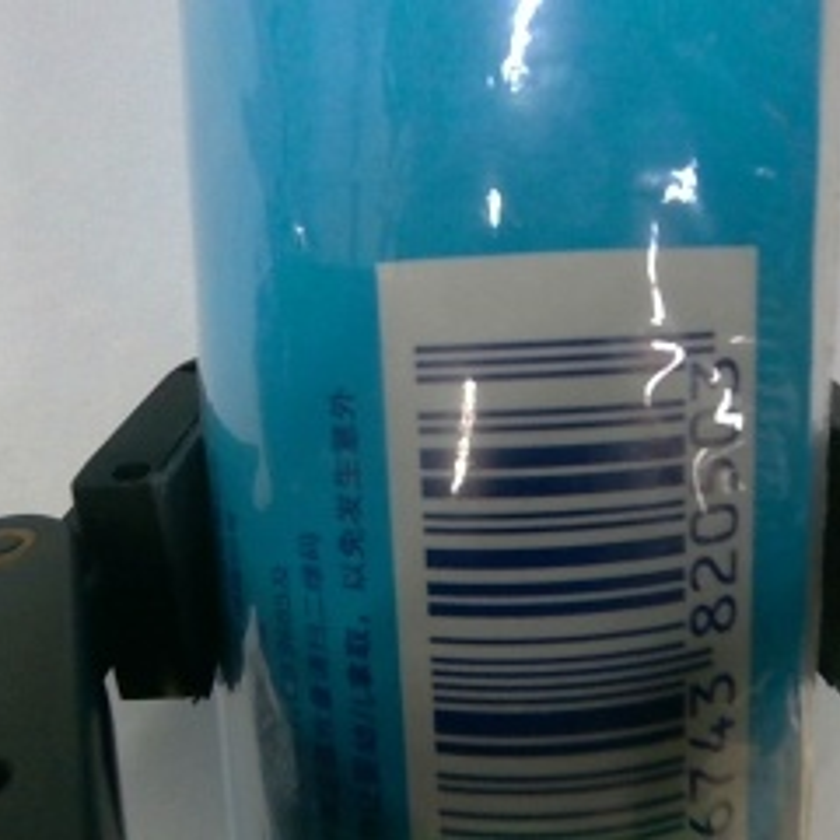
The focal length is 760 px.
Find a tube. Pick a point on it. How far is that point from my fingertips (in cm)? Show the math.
Where the fingertips would meet: at (474, 387), depth ~ 10.8 cm
Tube: at (505, 264), depth ~ 6.1 cm
Ahead = object depth - fingertip depth = 6.1 - 10.8 = -4.7 cm
Right of the fingertips ~ 0.0 cm
Down from the fingertips ~ -0.8 cm
Straight-line distance = sqrt(ahead**2 + right**2 + down**2) = sqrt((-4.7)**2 + 0.0**2 + (-0.8)**2) = 4.8 cm
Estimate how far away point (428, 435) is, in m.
0.062
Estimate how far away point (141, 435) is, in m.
0.082
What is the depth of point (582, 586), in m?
0.062
